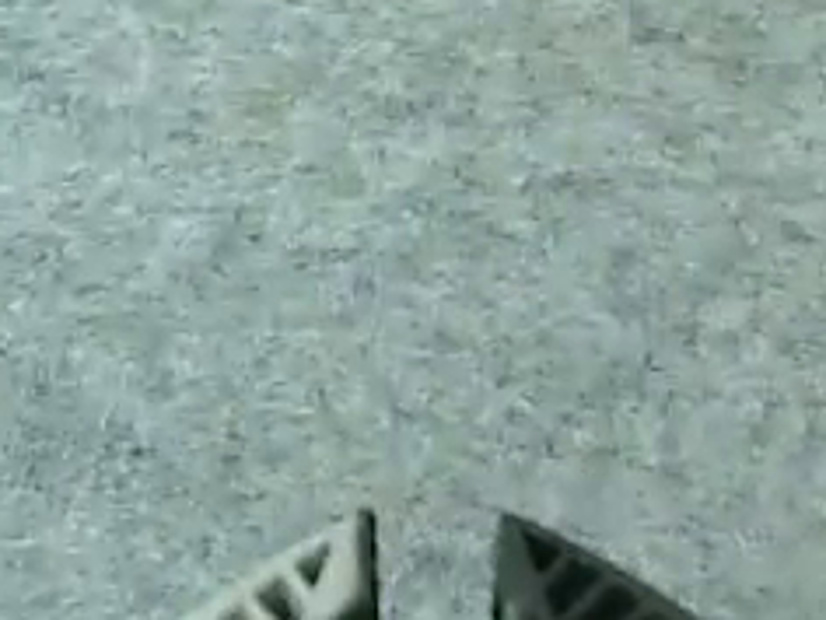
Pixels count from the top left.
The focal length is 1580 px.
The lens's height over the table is 234 mm.
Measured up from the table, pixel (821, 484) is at 0 mm.
